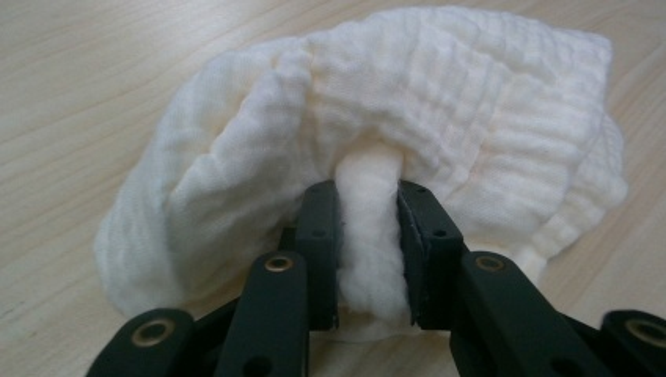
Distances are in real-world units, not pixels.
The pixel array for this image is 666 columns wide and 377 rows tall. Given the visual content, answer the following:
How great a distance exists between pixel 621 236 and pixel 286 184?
0.396ft

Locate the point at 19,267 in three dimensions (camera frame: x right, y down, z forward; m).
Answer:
(-0.099, 0.025, 0.107)

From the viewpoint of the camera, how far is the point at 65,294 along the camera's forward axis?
0.105 m

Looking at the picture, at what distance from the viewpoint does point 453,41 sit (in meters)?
0.101

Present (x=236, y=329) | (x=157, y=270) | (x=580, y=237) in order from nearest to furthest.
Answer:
(x=236, y=329) → (x=157, y=270) → (x=580, y=237)

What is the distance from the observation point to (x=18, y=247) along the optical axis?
110 mm

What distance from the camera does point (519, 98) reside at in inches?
4.03

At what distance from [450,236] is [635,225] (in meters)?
0.099

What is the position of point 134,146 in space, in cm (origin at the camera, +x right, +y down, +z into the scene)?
(-7.6, -1.6, 13.0)

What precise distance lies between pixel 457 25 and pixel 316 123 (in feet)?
0.180

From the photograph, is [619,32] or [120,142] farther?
[619,32]

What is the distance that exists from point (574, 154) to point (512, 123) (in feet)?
0.061

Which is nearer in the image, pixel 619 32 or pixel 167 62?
pixel 167 62

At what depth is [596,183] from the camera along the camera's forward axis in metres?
0.101

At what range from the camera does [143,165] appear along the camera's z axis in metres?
0.086

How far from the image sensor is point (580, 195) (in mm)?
101

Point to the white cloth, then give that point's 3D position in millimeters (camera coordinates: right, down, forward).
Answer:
(439, 118), at (31, -20, 98)

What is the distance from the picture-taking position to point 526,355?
0.049 m
